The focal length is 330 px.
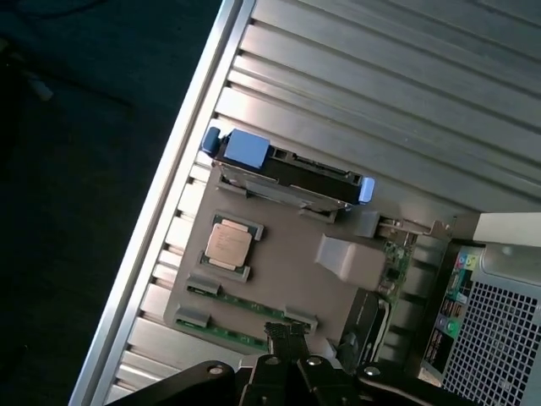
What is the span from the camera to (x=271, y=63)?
0.39 m

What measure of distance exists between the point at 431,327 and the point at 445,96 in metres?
0.27

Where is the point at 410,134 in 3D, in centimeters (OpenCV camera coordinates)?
(16.6, -8.5, 39.1)

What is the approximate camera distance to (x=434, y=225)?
25.7cm

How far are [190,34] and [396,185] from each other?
3.808 feet

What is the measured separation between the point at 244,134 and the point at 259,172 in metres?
0.03

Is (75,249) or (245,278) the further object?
(75,249)

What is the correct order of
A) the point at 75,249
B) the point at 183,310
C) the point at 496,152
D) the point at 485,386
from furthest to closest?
1. the point at 75,249
2. the point at 496,152
3. the point at 183,310
4. the point at 485,386

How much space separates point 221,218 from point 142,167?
960mm

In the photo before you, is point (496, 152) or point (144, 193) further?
point (144, 193)

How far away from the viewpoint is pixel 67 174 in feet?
3.97

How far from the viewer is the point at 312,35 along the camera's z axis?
39.2cm

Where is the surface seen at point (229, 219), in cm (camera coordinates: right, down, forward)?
(-4.3, 1.4, 36.0)

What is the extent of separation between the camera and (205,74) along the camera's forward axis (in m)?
0.38

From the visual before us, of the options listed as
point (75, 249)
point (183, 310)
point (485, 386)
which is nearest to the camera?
point (485, 386)

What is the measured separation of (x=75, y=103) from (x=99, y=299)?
28.64 inches

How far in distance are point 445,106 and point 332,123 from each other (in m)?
0.14

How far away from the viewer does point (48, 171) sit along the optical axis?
1210 mm

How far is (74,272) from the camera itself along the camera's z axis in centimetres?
118.8

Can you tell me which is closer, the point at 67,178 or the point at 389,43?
the point at 389,43

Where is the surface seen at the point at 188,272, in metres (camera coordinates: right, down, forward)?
(-0.089, 0.073, 0.367)

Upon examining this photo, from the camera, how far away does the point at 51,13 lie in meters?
1.26

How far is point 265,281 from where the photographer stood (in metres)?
0.37
